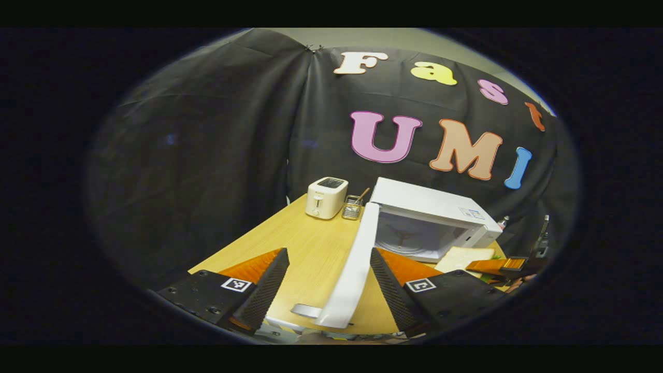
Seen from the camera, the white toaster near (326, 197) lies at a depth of 61.7 cm.
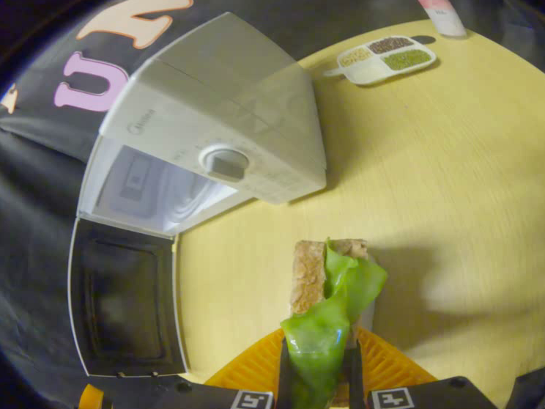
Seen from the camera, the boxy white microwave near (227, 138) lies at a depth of 18.6 cm.
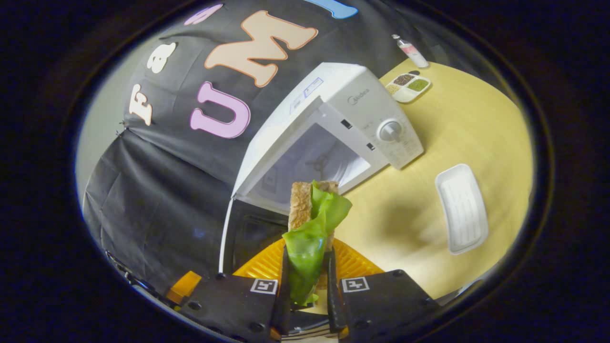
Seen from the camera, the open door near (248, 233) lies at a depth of 35.7 cm.
